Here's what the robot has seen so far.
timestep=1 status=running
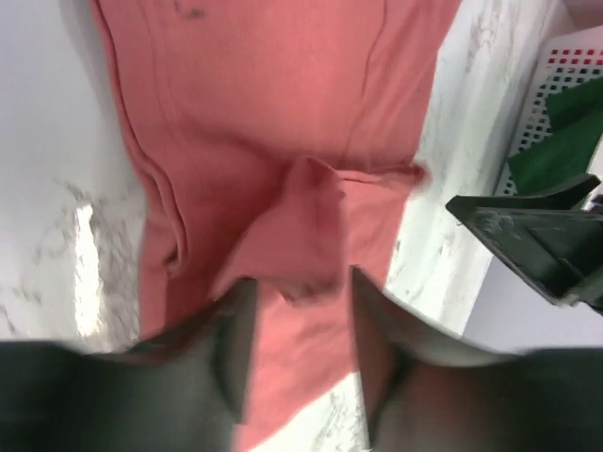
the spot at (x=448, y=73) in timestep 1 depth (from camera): 0.339 metres
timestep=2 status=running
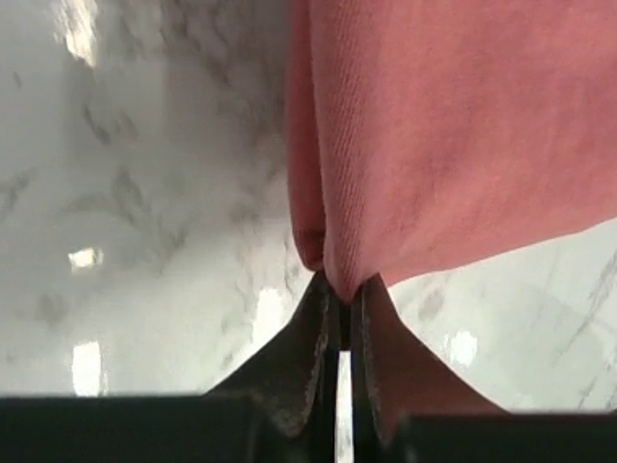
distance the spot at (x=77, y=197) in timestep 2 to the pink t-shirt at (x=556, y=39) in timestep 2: 0.125 metres
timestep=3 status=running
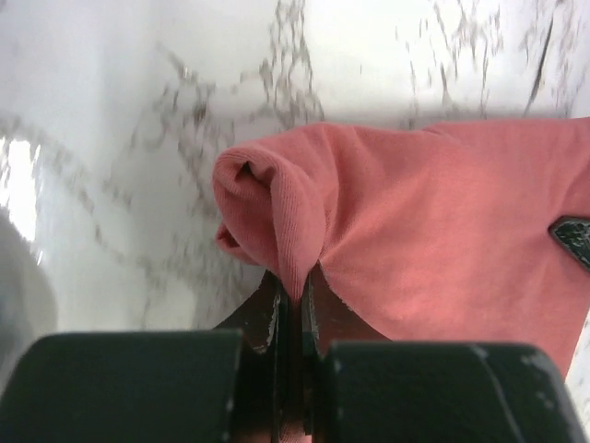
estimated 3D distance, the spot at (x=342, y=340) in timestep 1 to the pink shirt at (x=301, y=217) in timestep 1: 0.168 metres
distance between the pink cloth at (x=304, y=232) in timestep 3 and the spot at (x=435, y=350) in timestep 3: 0.088 metres
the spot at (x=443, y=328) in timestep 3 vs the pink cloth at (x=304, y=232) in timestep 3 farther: The spot at (x=443, y=328) in timestep 3
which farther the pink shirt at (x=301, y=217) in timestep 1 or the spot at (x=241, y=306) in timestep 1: The pink shirt at (x=301, y=217) in timestep 1
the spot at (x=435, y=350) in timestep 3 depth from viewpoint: 0.033 metres
